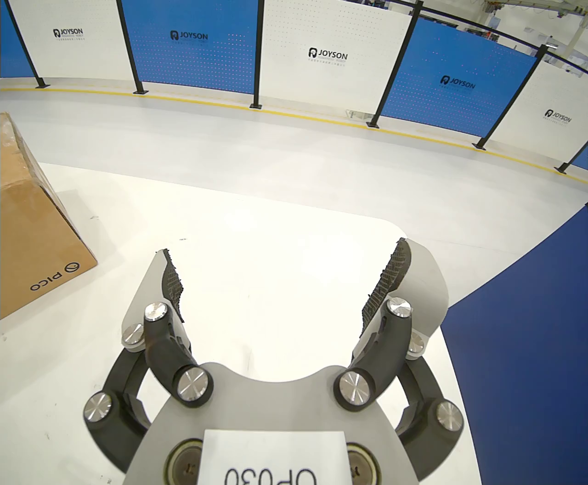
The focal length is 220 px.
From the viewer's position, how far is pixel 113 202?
432 mm

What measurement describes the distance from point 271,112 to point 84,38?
222.8cm

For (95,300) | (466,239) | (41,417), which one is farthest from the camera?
(466,239)

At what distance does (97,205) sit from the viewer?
42.4 centimetres

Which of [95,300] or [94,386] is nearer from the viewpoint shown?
[94,386]

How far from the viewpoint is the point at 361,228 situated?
0.451 meters

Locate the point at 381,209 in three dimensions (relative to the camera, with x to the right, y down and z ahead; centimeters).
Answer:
(73.2, -19.4, 150.5)

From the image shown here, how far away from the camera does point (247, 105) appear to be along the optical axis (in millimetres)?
2524

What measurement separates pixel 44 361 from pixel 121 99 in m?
3.024

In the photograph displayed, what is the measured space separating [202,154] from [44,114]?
176.4cm

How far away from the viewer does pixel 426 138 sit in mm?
2528

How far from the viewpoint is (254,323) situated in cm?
30.6

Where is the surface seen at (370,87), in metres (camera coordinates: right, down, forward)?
(1.034, -1.625, 2.271)

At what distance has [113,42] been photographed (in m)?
2.273

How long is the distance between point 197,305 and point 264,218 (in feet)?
0.670

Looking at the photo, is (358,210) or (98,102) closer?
(358,210)

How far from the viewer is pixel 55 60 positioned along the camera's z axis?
96.14 inches

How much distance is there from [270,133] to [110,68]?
2146mm

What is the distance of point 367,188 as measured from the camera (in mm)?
1645

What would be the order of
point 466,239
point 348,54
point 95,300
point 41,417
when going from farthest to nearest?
point 348,54 → point 466,239 → point 95,300 → point 41,417

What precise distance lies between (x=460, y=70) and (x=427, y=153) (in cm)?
91.9

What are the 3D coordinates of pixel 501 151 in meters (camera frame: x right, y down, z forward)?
(2.987, -1.141, 2.582)

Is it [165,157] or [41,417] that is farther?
[165,157]
